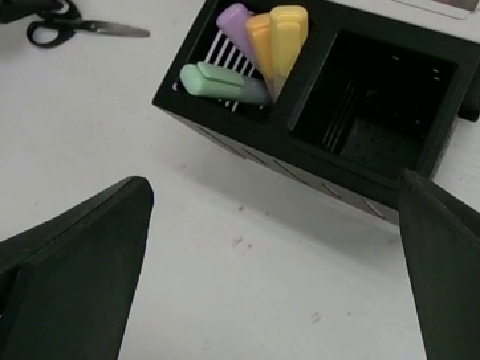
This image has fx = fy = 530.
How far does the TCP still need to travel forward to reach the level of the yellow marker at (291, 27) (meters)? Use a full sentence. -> Counting only the direction the gripper points, the yellow marker at (291, 27) is ahead of the jaw tips by 0.167 m.
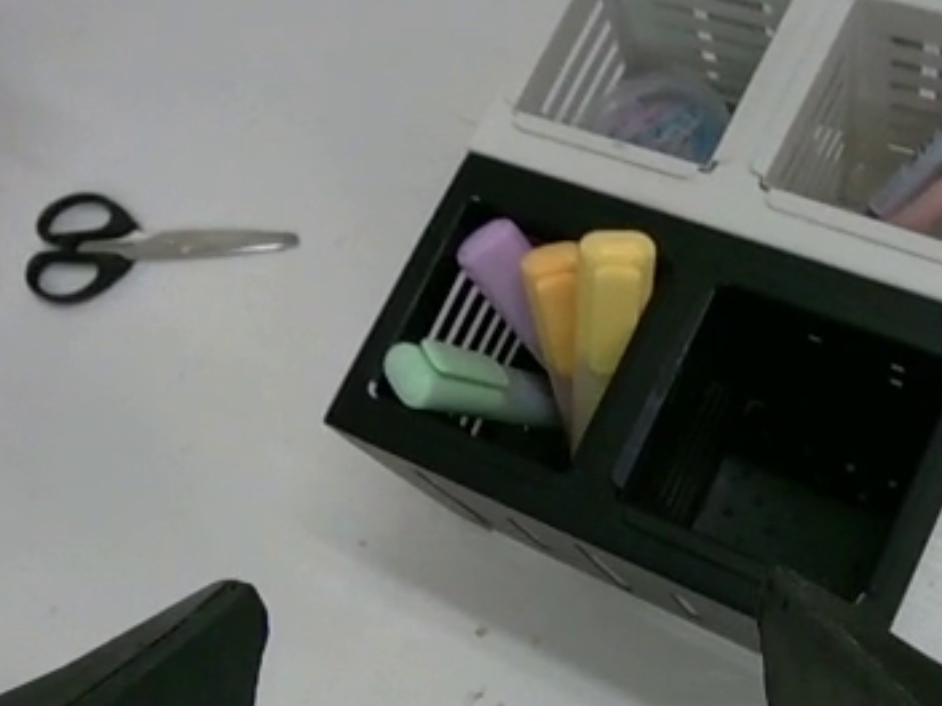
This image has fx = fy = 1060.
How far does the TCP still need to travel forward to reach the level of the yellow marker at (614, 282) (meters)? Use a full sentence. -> Counting only the direction the gripper points, the yellow marker at (614, 282) is ahead of the jaw tips by 0.165 m.
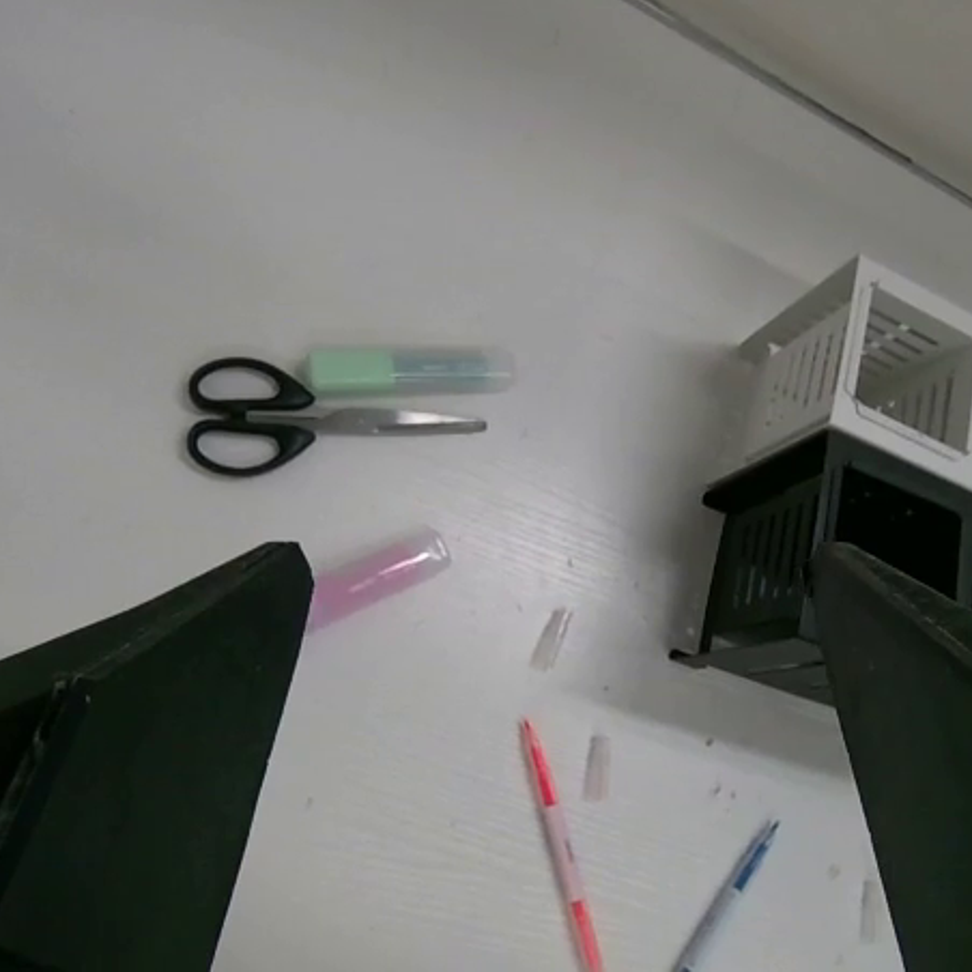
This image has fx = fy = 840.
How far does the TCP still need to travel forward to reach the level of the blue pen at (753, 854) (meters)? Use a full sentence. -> Counting only the direction the gripper points, the blue pen at (753, 854) is ahead of the jaw tips by 0.046 m.
